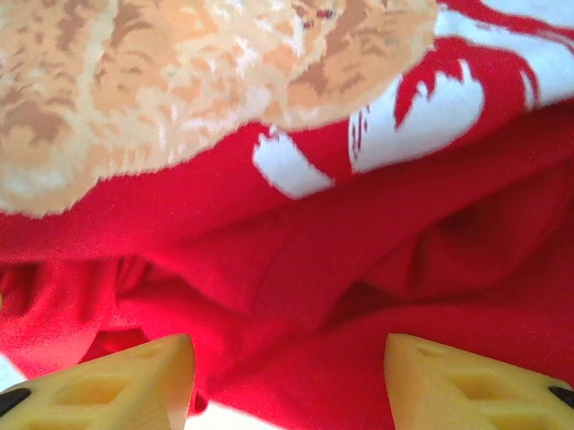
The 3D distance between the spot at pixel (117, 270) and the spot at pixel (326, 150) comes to 88 millimeters.
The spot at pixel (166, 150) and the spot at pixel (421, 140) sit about 62 millimeters from each other.
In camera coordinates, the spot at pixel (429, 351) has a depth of 79 millimeters.
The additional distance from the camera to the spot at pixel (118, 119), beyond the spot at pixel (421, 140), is 21 millimeters.
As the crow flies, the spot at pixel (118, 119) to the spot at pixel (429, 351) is 97 millimeters.
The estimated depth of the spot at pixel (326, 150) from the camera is 75 millimeters.
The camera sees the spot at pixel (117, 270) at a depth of 121 millimeters.
